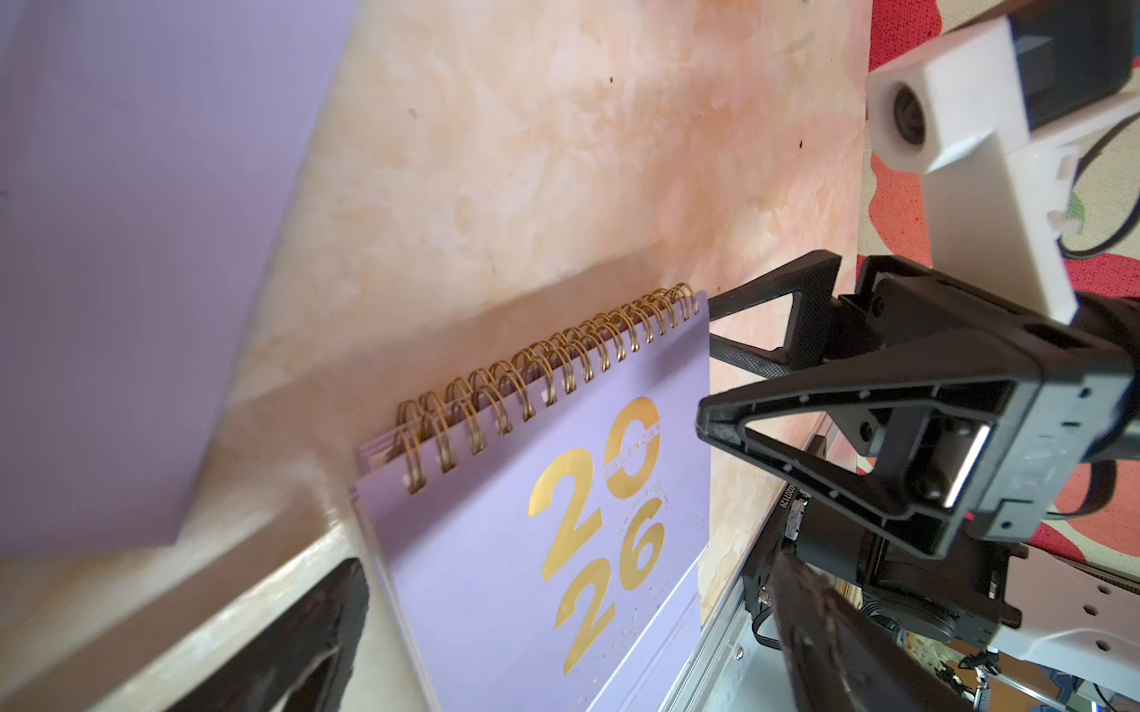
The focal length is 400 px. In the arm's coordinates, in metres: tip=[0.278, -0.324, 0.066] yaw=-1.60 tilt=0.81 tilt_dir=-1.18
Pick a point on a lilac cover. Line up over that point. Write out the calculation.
Lilac cover: pixel (465, 547)
Spot straight below the gripper: (504, 528)
Error right in the picture ~ -0.012 m
Error up in the picture ~ 0.001 m
Picture right, in the arm's axes = (cos(yaw), sin(yaw)) = (cos(-1.60), sin(-1.60)) = (-0.029, -1.000)
Picture up, in the arm's axes = (-sin(yaw), cos(yaw)) = (1.000, -0.029)
Move = error right * picture right + error up * picture up = -0.012 * (-0.029, -1.000) + 0.001 * (1.000, -0.029) = (0.001, 0.012) m
Target = tip + move = (0.278, -0.324) + (0.001, 0.012) = (0.279, -0.312) m
Length of the move = sqrt(0.001**2 + 0.012**2) = 0.012 m
Lined up before the move (within 0.02 m)? 0.012 < 0.02, so yes
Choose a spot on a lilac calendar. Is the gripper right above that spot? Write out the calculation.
Lilac calendar: pixel (532, 493)
Spot straight below the gripper: (504, 528)
Error right in the picture ~ 0.010 m
Error up in the picture ~ 0.007 m
Picture right, in the arm's axes = (cos(yaw), sin(yaw)) = (cos(-1.60), sin(-1.60)) = (-0.029, -1.000)
Picture up, in the arm's axes = (-sin(yaw), cos(yaw)) = (1.000, -0.029)
Move = error right * picture right + error up * picture up = 0.010 * (-0.029, -1.000) + 0.007 * (1.000, -0.029) = (0.007, -0.010) m
Target = tip + move = (0.278, -0.324) + (0.007, -0.010) = (0.285, -0.334) m
Length of the move = sqrt(0.007**2 + (-0.010)**2) = 0.012 m
Lined up (within 0.02 m)? 0.012 < 0.02, so yes
